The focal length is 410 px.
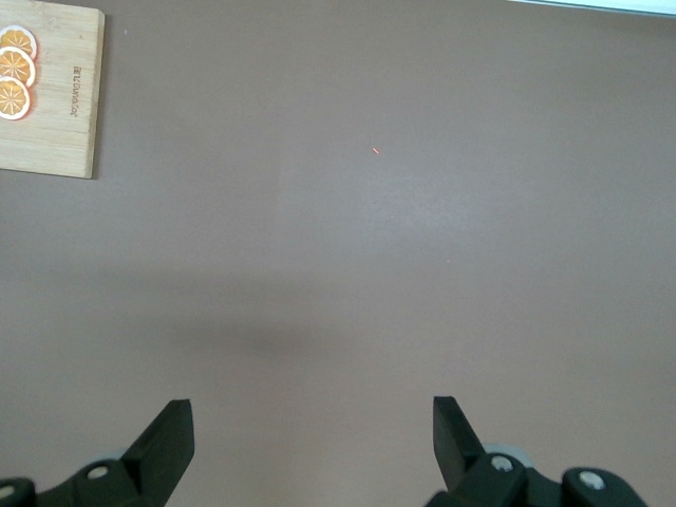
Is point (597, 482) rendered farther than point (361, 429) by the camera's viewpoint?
No

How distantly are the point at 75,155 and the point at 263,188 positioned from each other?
0.268 meters

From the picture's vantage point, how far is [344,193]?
591 mm

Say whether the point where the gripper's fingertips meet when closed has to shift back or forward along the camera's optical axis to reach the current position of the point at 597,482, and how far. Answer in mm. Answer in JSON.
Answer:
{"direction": "back", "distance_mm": 71}

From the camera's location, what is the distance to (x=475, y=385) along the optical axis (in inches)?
24.01

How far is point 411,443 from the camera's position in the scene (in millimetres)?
616

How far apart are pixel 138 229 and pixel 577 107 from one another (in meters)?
0.659

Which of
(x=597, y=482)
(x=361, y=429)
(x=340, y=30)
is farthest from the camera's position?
(x=361, y=429)

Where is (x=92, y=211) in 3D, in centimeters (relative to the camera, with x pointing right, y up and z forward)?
(-36.2, 6.3, 59.2)

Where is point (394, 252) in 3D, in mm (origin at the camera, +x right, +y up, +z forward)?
(78, 3, 597)

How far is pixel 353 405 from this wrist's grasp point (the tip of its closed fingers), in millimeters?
479

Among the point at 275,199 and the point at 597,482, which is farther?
the point at 275,199

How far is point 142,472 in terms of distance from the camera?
0.114m

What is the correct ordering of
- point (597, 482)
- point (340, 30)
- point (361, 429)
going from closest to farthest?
point (597, 482) → point (340, 30) → point (361, 429)

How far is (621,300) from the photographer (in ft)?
1.974

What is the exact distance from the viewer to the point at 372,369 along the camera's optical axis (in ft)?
1.995

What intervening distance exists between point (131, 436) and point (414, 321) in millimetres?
462

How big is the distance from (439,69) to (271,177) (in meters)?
0.285

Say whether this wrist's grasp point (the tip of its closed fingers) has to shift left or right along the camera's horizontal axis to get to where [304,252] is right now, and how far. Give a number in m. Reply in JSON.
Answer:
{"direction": "left", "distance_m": 0.041}

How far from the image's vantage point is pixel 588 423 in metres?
0.614

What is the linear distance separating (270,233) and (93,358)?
1.072ft

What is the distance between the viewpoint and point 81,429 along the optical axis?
2.011ft

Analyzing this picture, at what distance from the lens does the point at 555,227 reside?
0.594 meters

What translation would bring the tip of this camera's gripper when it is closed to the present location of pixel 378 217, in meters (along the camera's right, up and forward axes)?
(0.066, 0.115, 0.429)

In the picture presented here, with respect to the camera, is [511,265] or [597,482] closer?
[597,482]

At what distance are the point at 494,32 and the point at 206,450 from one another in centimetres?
74.6

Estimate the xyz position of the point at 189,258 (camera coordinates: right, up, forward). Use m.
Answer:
(-0.221, -0.004, 0.597)
